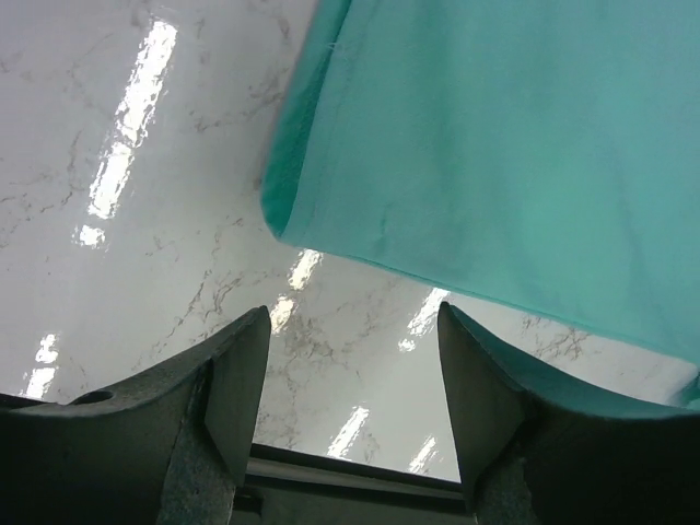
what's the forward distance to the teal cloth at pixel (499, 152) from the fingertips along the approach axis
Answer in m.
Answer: 0.09 metres or so.
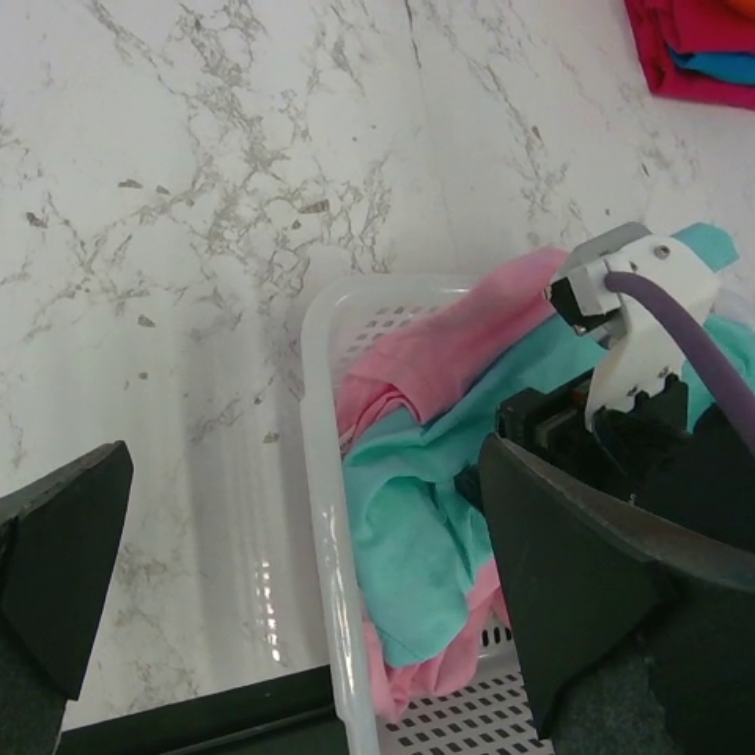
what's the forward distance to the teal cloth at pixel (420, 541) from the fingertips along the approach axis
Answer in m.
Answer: 0.06 metres or so.
